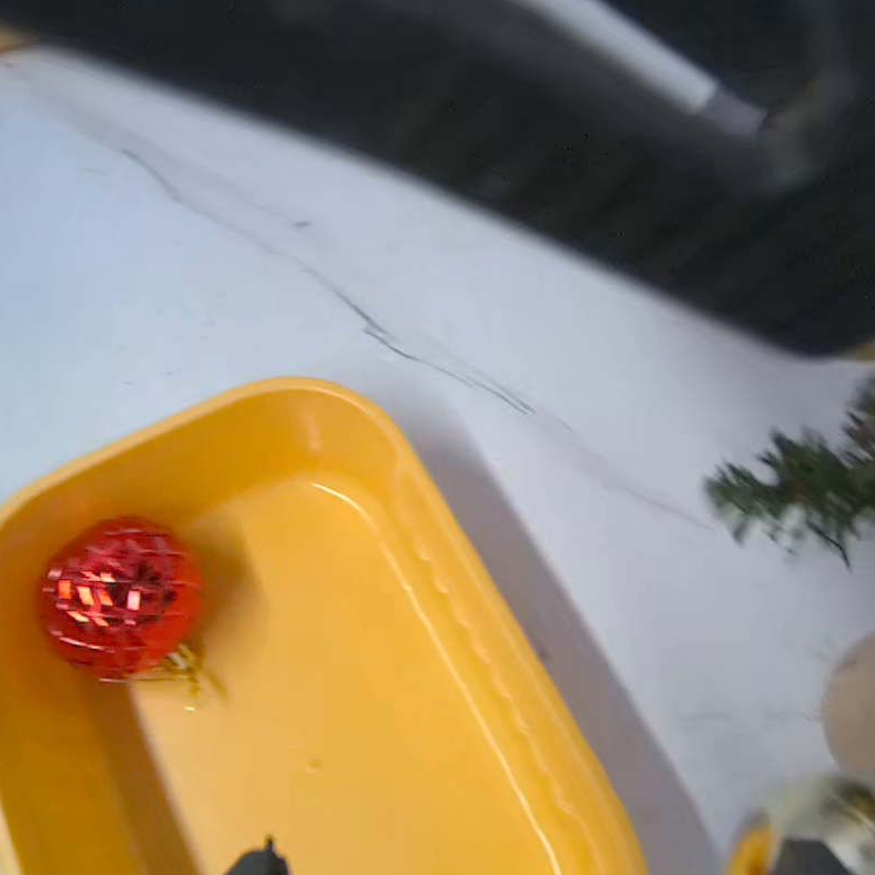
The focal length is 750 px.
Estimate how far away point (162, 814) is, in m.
0.280
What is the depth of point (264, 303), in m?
0.388
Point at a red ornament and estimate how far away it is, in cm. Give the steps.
Pixel: (126, 586)
Endpoints: (70, 547), (176, 653)
Apparent size = sqrt((176 - 70)^2 + (653 - 547)^2) = 150 px
True size: about 5.2 cm
Distance from the camera = focal length * true size / apparent size = 750 * 5.2 / 150 = 26.0 cm
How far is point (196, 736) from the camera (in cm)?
29.3
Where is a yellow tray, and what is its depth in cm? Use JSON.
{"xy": [377, 739], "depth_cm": 30.1}
